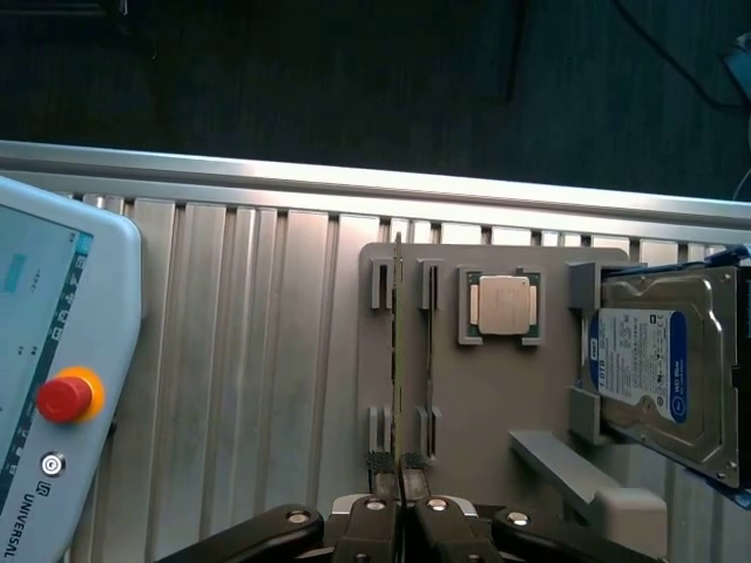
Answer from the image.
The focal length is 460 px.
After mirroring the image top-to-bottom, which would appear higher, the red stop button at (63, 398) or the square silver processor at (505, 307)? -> the red stop button
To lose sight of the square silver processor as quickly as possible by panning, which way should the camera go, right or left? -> left
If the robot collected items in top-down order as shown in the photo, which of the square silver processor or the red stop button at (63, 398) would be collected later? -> the red stop button
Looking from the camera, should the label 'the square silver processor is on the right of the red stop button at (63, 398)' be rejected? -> no
